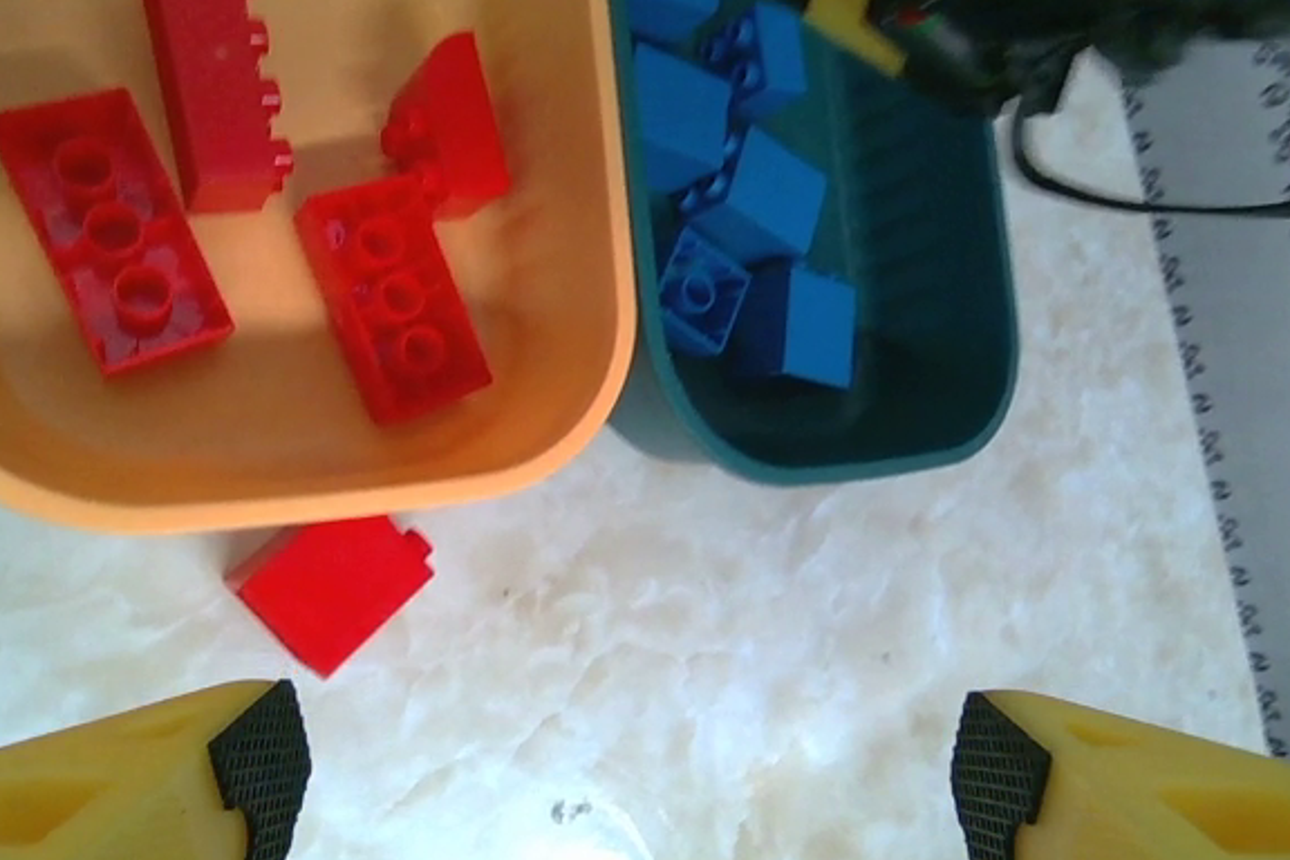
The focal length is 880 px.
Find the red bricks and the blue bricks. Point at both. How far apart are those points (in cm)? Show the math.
Red bricks: pixel (395, 296), depth ≈ 24.7 cm
Blue bricks: pixel (751, 200), depth ≈ 30.3 cm
Gap across the image ≈ 11.5 cm
Depth gap = 30.3 - 24.7 = 5.6 cm
Straight-line distance = √(gap across the image² + depth gap²) = √(11.5² + 5.6²) = 12.8 cm
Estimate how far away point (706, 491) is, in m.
0.323
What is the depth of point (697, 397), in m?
0.319
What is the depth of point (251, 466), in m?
0.239
